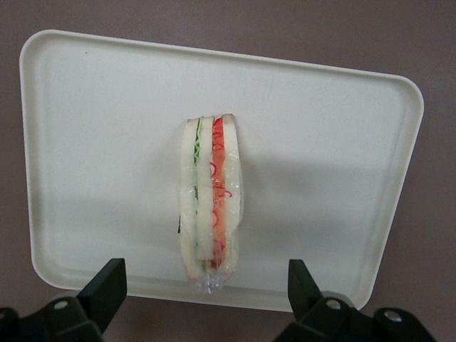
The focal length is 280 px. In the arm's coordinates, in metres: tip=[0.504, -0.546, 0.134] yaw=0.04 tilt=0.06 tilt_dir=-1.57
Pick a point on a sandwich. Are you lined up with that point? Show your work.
Sandwich: pixel (208, 200)
Going straight down, the gripper lands at: (212, 236)
Gap right in the picture ≈ -0.004 m
Gap up in the picture ≈ 0.020 m
Picture right, in the arm's axes = (cos(yaw), sin(yaw)) = (cos(0.04), sin(0.04)) = (0.999, 0.040)
Picture up, in the arm's axes = (-sin(yaw), cos(yaw)) = (-0.040, 0.999)
Move = gap right × picture right + gap up × picture up = -0.004 × (0.999, 0.040) + 0.020 × (-0.040, 0.999) = (-0.005, 0.020) m
Target = tip + move = (0.504, -0.546) + (-0.005, 0.020) = (0.499, -0.526) m
Distance to move = √((-0.005)² + 0.020²) = 0.021 m
Lined up (within 0.02 m)? 0.021 ≥ 0.02, so no
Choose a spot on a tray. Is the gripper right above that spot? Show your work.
Tray: pixel (93, 142)
Going straight down, the gripper lands at: (212, 236)
Gap right in the picture ≈ -0.124 m
Gap up in the picture ≈ 0.059 m
Picture right, in the arm's axes = (cos(yaw), sin(yaw)) = (cos(0.04), sin(0.04)) = (0.999, 0.040)
Picture up, in the arm's axes = (-sin(yaw), cos(yaw)) = (-0.040, 0.999)
Move = gap right × picture right + gap up × picture up = -0.124 × (0.999, 0.040) + 0.059 × (-0.040, 0.999) = (-0.126, 0.054) m
Target = tip + move = (0.504, -0.546) + (-0.126, 0.054) = (0.378, -0.492) m
Distance to move = √((-0.126)² + 0.054²) = 0.137 m
Lined up (within 0.02 m)? 0.137 ≥ 0.02, so no
